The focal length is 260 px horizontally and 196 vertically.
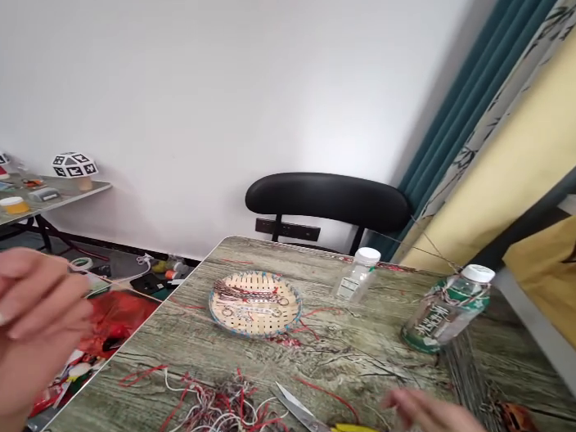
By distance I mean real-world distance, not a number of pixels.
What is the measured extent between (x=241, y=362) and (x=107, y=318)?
903 millimetres

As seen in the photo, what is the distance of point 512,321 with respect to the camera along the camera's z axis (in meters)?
0.60

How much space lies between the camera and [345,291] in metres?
0.54

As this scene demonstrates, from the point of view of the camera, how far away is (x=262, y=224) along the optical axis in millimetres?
1078

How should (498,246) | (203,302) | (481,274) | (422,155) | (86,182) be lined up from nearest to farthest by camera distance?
(481,274)
(203,302)
(498,246)
(422,155)
(86,182)

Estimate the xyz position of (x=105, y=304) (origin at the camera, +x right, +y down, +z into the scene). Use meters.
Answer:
(-0.795, 0.517, 0.998)

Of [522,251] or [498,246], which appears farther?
[498,246]

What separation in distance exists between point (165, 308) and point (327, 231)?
71.8 cm

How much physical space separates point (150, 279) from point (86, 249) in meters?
0.61

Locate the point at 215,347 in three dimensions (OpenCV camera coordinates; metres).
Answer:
(-0.125, 0.305, 0.417)

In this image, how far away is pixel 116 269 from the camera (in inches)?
52.55

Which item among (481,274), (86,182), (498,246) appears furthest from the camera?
(86,182)

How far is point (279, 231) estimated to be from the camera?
1.07m

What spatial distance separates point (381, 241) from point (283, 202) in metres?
0.37

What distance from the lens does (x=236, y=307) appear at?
0.50 m

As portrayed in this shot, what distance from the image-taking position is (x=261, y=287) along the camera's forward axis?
554 mm

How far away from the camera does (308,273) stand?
0.64 metres

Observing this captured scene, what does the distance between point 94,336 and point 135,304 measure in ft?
0.74

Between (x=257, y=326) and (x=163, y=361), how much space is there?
0.17 m

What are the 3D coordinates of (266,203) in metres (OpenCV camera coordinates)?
(-0.073, -0.054, 0.850)

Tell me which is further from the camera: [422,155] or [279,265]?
[422,155]

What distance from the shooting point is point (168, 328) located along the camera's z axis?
17.30 inches
